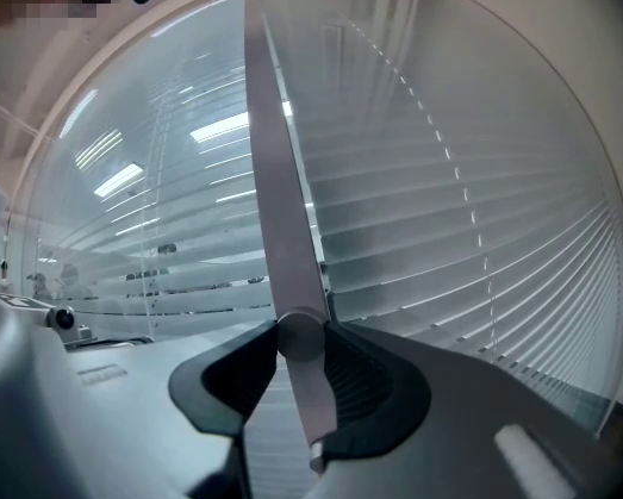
The range from the camera to point 377,307 is 151 millimeters.
The range from the camera to point 263,199 is 118 millimeters.
The range from the camera to point 397,345 is 68 millimeters.
The range from the camera to point 427,328 is 146 millimeters.
The range from the camera to point 213,132 is 184 millimeters.
The range from the camera to point 230,247 is 167 millimeters.
Seen from the camera, point 332,197 lies at a depth of 159 millimeters.
The distance separating point 263,199 and point 427,328 is roughly 178 millimeters.
